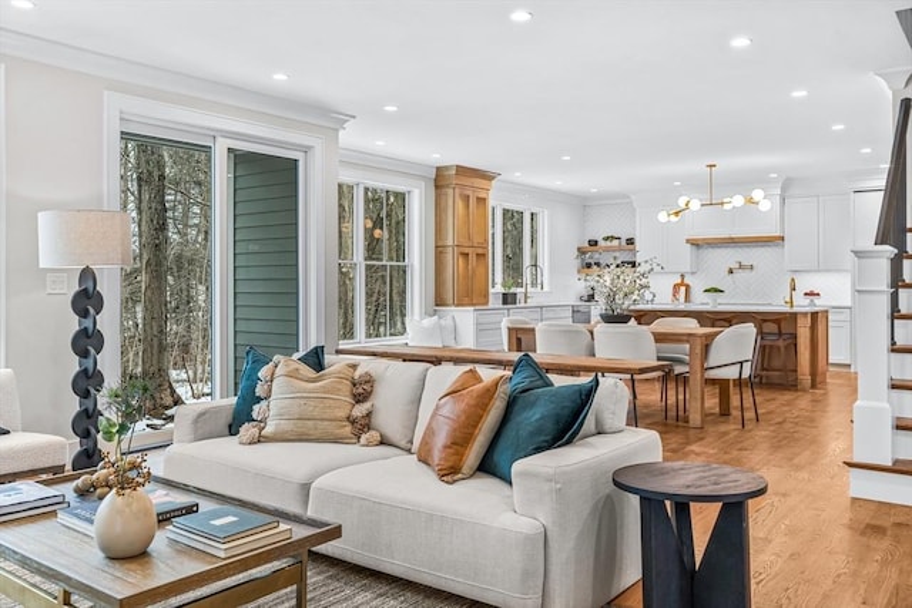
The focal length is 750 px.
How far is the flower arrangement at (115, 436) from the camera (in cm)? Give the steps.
Edges: (136, 378), (100, 499)
Actual span ≈ 37.3 cm
Apparent span = √((136 - 100)² + (499 - 378)²) = 126 px
Distance = focal length × actual span / apparent span = 750 × 37.3 / 126 = 222.0 cm
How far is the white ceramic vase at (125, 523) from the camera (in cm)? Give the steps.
Edges: (125, 489), (125, 559)
Actual span ≈ 18.6 cm
Apparent span = 559 - 489 = 70 px
Distance = focal length × actual span / apparent span = 750 × 18.6 / 70 = 199.3 cm
